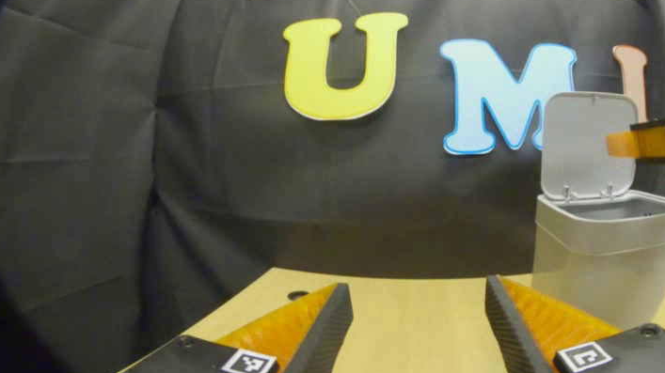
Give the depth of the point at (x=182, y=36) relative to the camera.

92.6 centimetres

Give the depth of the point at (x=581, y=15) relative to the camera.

55.7 centimetres

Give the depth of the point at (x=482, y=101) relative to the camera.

66.7 centimetres

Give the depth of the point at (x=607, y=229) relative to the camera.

24.8 centimetres

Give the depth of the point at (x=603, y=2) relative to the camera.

51.5 centimetres

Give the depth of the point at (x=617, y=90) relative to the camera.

56.0 centimetres

